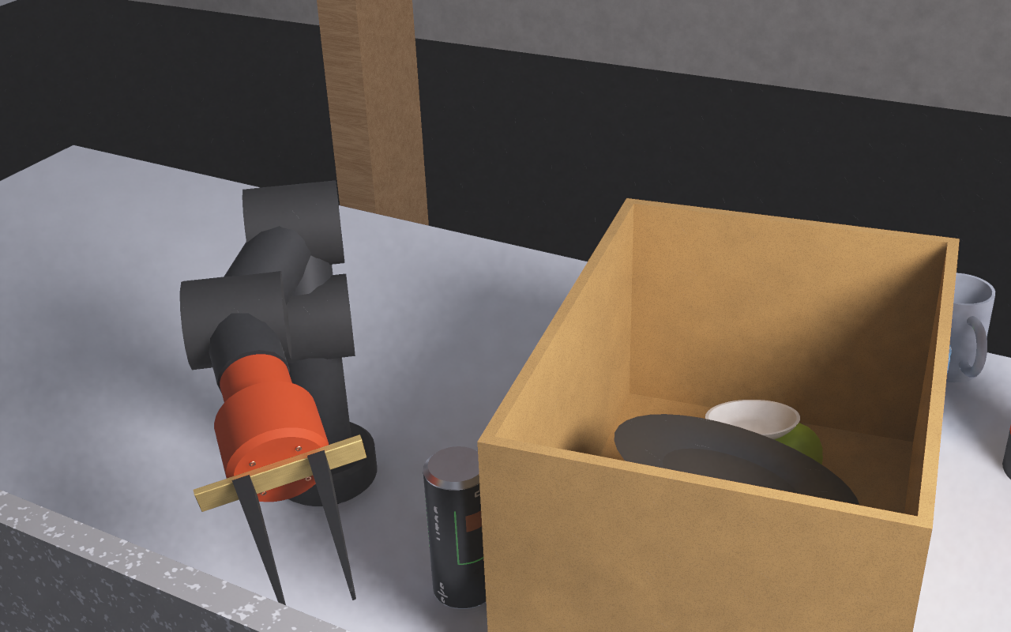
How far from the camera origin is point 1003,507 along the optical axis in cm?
110.4

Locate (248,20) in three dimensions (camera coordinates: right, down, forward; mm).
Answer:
(-1081, -1241, 5177)

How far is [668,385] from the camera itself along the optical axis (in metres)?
1.249

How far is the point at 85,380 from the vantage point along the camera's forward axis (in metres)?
1.331

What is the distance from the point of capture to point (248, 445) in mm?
873

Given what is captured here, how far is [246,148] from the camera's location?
4.015m

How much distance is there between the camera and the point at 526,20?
4.655m

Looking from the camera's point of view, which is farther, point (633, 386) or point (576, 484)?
point (633, 386)

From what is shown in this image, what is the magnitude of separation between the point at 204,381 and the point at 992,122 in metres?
3.353

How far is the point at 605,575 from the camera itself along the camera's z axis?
87.1cm

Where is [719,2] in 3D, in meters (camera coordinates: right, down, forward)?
(0.746, -1.090, 4.283)

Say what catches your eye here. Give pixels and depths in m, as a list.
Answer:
- can [455, 527]: 0.967 m

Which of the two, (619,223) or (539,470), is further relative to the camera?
(619,223)

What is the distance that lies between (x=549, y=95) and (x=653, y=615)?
358.8 centimetres

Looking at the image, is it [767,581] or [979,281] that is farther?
[979,281]

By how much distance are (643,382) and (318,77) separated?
353.4cm

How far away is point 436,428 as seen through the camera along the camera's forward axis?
123.5 cm

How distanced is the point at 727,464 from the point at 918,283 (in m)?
0.259
